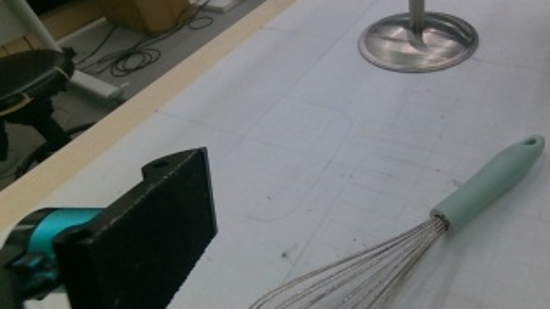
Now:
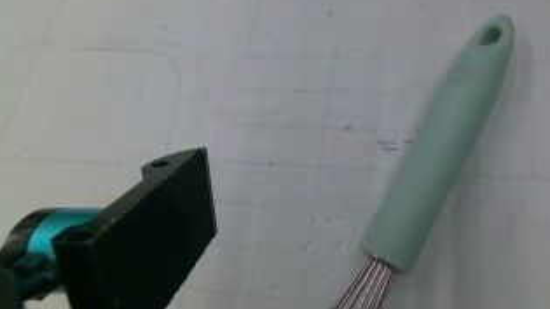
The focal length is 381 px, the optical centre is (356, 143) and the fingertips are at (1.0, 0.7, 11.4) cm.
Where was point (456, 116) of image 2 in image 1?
[499, 169]
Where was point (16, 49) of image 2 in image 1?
[270, 94]
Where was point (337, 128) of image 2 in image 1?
[431, 168]
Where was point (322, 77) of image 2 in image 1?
[429, 144]
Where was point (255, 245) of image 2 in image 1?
[369, 209]
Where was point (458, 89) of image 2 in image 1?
[505, 158]
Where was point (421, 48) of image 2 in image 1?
[490, 143]
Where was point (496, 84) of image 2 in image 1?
[527, 163]
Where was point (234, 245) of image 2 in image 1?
[356, 206]
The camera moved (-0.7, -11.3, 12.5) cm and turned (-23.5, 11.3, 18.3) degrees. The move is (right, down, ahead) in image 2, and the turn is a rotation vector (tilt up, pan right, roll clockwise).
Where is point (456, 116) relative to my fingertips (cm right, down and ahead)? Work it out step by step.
Match in image 1: (499, 169)
Lens distortion: small
Without the rotation = (499, 169) rotated by (23.5, -11.3, -18.3) degrees = (402, -24)
Parallax in y = -24 − 116 = -140 px
Pixels from centre = -24 − 143 = -167 px
Depth = (focal length × move down − pixels from centre × move ahead) ÷ parallax = (381 × (-11.3) − (-167) × 12.5) ÷ (-140) = (-4305.3 − (-2087.5)) ÷ (-140) = -2217.8 ÷ (-140) = 15.8 cm
Right of the camera = (x − centre x) × depth ÷ focal length = (456 − 356) × 15.8 ÷ 381 = 4.1 cm
Down from the camera = (y − centre y) × depth ÷ focal length = (116 − 143) × 15.8 ÷ 381 = -1.1 cm
Offset = (right, down, depth) − fingertips = (4.1, -1.1, 15.8) − (1.0, 0.7, 11.4) = (3.1, -1.8, 4.4) cm
Is that point where the fingertips would close? no
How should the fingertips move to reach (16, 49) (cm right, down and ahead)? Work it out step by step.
Match in image 1: (270, 94)
Lens distortion: small
Without the rotation = (270, 94) rotated by (23.5, -11.3, -18.3) degrees = (125, -40)
Parallax in x = 125 − 16 = 109 px
Pixels from centre = 125 − 356 = -231 px
Depth = (focal length × move right − pixels from centre × move ahead) ÷ parallax = (381 × (-0.7) − (-231) × 12.5) ÷ 109 = (-266.7 − (-2887.5)) ÷ 109 = 2620.8 ÷ 109 = 24.0 cm
Right of the camera ≈ -21.7 cm
Down from the camera ≈ -6.0 cm
Offset = (right, down, depth) − fingertips = (-21.7, -6.0, 24.0) − (1.0, 0.7, 11.4) = (-22.7, -6.7, 12.6) cm
Is that point where the fingertips would close? no
